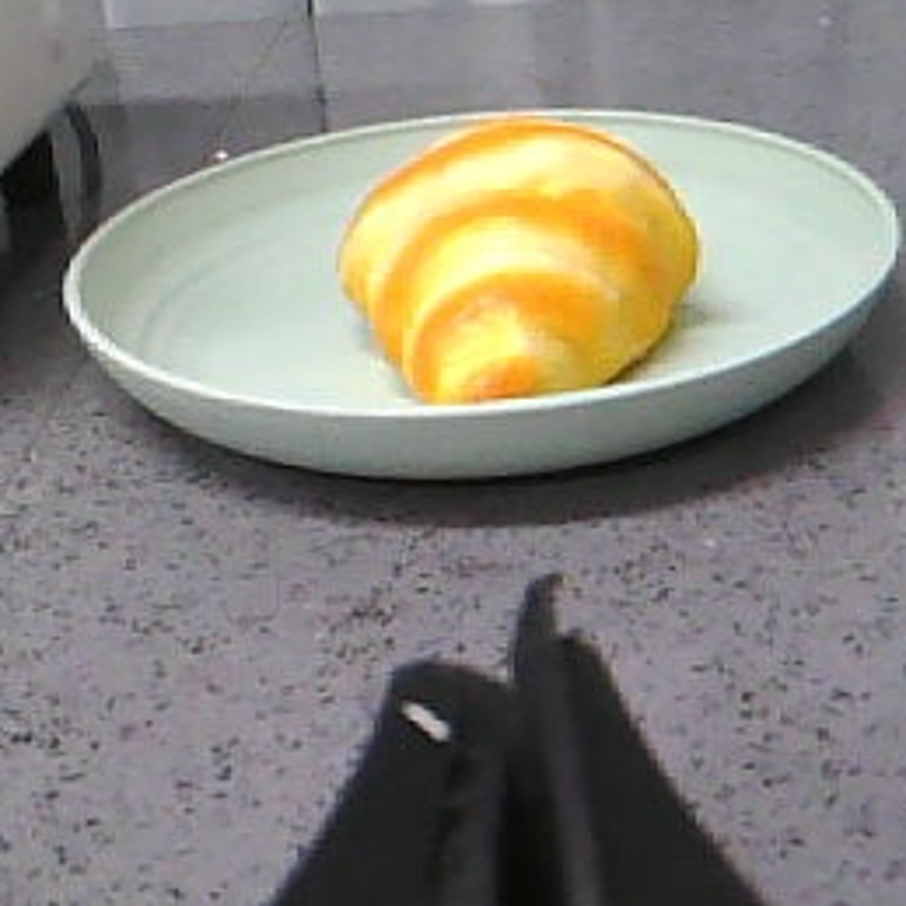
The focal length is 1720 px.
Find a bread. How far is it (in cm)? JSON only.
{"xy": [522, 260], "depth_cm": 36.4}
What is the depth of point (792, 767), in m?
0.27
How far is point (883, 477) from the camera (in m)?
0.35
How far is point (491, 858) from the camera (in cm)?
9.1
